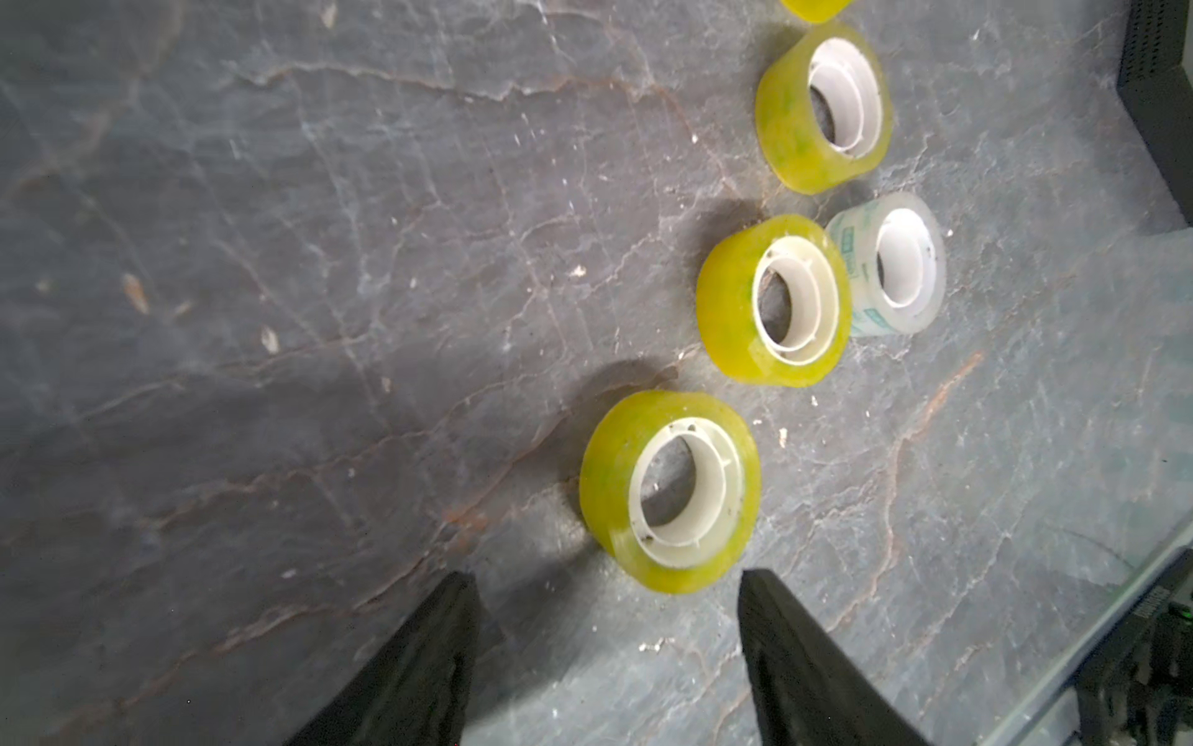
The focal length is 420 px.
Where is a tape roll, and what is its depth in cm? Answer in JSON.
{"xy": [677, 555], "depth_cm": 10.8}
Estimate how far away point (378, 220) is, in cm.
9.4
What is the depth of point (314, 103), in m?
0.089
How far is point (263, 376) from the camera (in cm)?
8.5
